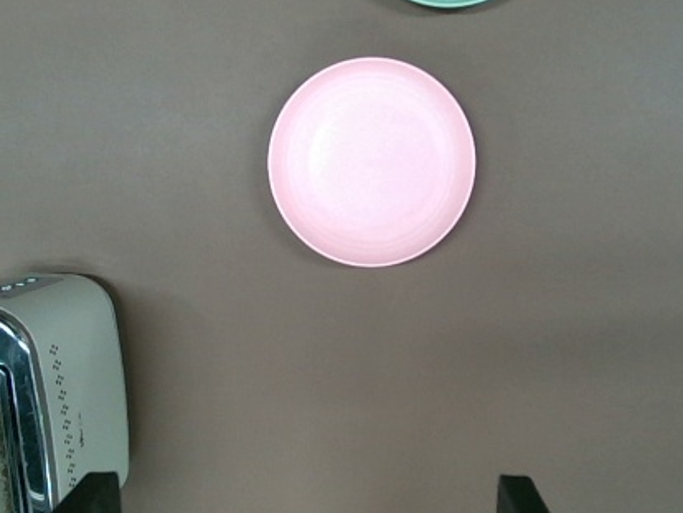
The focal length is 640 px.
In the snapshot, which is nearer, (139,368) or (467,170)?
(467,170)

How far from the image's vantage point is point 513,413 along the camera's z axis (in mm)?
668

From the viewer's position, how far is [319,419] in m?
0.679

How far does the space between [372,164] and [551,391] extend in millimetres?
302

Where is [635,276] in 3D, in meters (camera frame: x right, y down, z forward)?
(0.299, 0.020, 0.643)

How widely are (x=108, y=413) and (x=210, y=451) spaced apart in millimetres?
121

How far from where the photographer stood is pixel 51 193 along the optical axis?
0.661 metres

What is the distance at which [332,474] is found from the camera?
0.687 metres

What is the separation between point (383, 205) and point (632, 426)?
1.154 ft

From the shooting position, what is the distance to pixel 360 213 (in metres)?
0.643

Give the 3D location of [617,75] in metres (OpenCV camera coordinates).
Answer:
(0.268, -0.176, 0.618)

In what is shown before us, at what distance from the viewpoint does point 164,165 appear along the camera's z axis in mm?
652

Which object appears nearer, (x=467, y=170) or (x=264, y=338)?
(x=467, y=170)

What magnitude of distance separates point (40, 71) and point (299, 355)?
388mm

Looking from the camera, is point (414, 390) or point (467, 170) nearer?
point (467, 170)

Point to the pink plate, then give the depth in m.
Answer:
(372,162), 0.637 m

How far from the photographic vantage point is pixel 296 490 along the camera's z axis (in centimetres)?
69.1

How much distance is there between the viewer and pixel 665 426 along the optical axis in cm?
66.2
